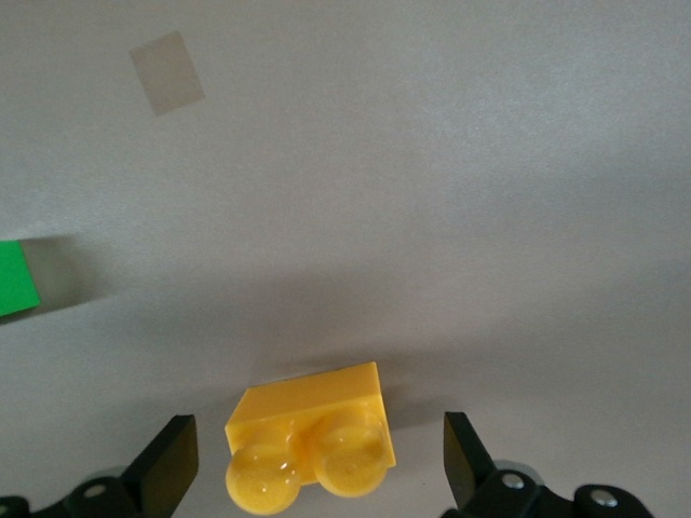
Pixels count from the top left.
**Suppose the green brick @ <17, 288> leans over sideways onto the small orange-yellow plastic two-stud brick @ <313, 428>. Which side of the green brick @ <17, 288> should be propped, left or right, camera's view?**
Right

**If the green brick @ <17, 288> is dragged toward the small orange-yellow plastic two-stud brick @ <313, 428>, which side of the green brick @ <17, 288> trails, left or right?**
Left

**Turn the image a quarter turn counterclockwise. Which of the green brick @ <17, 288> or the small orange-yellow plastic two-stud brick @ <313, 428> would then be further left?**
The green brick

